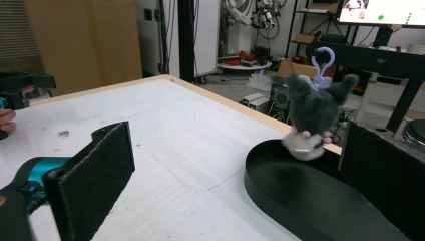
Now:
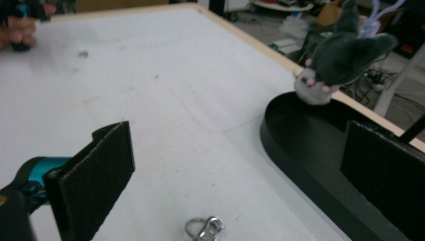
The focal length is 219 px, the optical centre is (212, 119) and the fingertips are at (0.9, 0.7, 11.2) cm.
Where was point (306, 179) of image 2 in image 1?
[297, 222]
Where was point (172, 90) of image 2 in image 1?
[155, 156]
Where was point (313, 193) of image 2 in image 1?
[307, 236]
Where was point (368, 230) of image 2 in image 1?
out of view
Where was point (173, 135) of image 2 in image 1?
[161, 199]
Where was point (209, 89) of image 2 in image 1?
[191, 150]
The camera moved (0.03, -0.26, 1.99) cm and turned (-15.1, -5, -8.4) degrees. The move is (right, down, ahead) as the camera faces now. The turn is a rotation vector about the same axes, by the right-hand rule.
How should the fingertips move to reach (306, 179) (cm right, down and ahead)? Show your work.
Same point in image 1: (297, 222)
Lens distortion: small
With the camera's turn undone = (297, 222) rotated by (15.1, 5, 8.4) degrees = (300, 172)
Disparity in y = 172 - 179 = -7 px, too small to triangulate
Depth ≈ 23.4 cm
Right of the camera = (x - centre x) · depth / focal length = (306 - 212) · 23.4 / 219 = 10.0 cm
Down from the camera = (y - centre y) · depth / focal length = (179 - 119) · 23.4 / 219 = 6.4 cm
Offset = (right, down, depth) - fingertips = (10.0, 6.4, 23.4) - (0.9, 0.7, 11.2) = (9.1, 5.7, 12.2) cm
Between the fingers? no
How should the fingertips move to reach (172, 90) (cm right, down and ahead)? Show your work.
Same point in image 1: (155, 156)
Lens distortion: small
With the camera's turn undone = (155, 156) rotated by (15.1, 5, 8.4) degrees = (175, 91)
Disparity in x = 175 - 172 = 3 px, too small to triangulate
Depth ≈ 35.7 cm
Right of the camera = (x - centre x) · depth / focal length = (172 - 212) · 35.7 / 219 = -6.5 cm
Down from the camera = (y - centre y) · depth / focal length = (90 - 119) · 35.7 / 219 = -4.7 cm
Offset = (right, down, depth) - fingertips = (-6.5, -4.7, 35.7) - (0.9, 0.7, 11.2) = (-7.4, -5.4, 24.5) cm
Between the fingers? no
